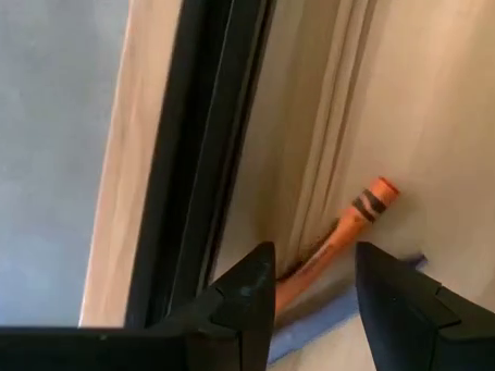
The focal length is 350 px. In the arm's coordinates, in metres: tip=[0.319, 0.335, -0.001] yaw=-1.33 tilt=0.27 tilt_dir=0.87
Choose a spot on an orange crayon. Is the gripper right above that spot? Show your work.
Orange crayon: pixel (348, 226)
Going straight down, the gripper lands at: (320, 258)
Offset right in the image ≈ 0.009 m
Offset up in the image ≈ 0.010 m
Image right, in the arm's axes = (cos(yaw), sin(yaw)) = (cos(-1.33), sin(-1.33)) = (0.238, -0.971)
Image up, in the arm's axes = (-sin(yaw), cos(yaw)) = (0.971, 0.238)
Move = offset right × image right + offset up × image up = 0.009 × (0.238, -0.971) + 0.010 × (0.971, 0.238) = (0.012, -0.006) m
New position = tip + move = (0.319, 0.335) + (0.012, -0.006) = (0.331, 0.329) m
Length of the move = √(0.012² + (-0.006)²) = 0.013 m
Lined up (within 0.02 m)? 0.013 < 0.02, so yes
